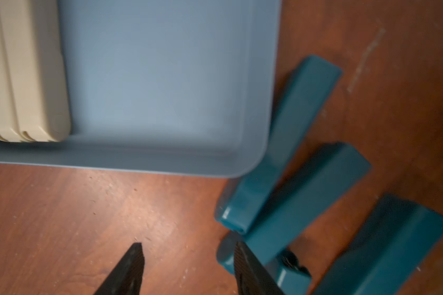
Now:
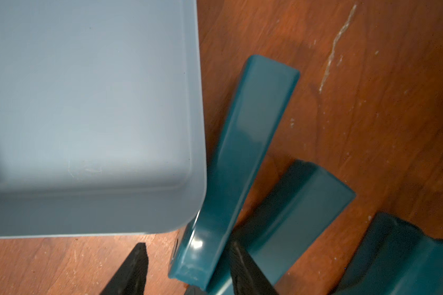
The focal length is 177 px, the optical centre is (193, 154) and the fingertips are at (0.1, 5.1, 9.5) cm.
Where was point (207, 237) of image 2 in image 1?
[249, 196]
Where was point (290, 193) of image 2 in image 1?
[321, 163]
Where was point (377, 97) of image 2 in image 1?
[392, 101]
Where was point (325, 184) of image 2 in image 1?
[349, 156]
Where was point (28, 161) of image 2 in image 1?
[107, 121]
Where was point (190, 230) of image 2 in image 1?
[236, 189]
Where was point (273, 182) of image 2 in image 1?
[303, 160]
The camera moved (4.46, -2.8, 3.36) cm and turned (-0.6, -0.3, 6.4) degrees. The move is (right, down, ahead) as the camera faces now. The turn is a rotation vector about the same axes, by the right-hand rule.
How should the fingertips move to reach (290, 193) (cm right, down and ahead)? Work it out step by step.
Match in image 1: (321, 163)
Lens distortion: small
Without the rotation = (321, 163) rotated by (0.6, 0.3, -6.4) degrees = (323, 147)
Parallax in y = 147 - 193 = -46 px
Pixels from centre = 147 - 154 = -7 px
Depth = (focal length * move down - pixels from centre * move ahead) / parallax = (177 * (-2.8) - (-7) * 3.36) / (-46) = (-495.6 - (-23.52)) / (-46) = -472.08 / (-46) = 10.3 cm
Right of the camera ≈ 5.6 cm
Down from the camera ≈ 2.1 cm
From the fingertips = (right, down, depth) - fingertips = (5.6, 2.1, 10.3) - (0.1, 5.1, 9.5) = (5.5, -3.0, 0.8) cm
Would the fingertips close on that exact spot? no
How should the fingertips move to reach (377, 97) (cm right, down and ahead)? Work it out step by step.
Match in image 1: (392, 101)
Lens distortion: small
Without the rotation = (392, 101) rotated by (0.6, 0.3, -6.4) degrees = (388, 77)
Parallax in y = 77 - 97 = -20 px
Pixels from centre = 77 - 154 = -77 px
Depth = (focal length * move down - pixels from centre * move ahead) / parallax = (177 * (-2.8) - (-77) * 3.36) / (-20) = (-495.6 - (-258.72)) / (-20) = -236.88 / (-20) = 11.8 cm
Right of the camera ≈ 12.3 cm
Down from the camera ≈ -3.6 cm
From the fingertips = (right, down, depth) - fingertips = (12.3, -3.6, 11.8) - (0.1, 5.1, 9.5) = (12.2, -8.7, 2.3) cm
Would the fingertips close on that exact spot? no
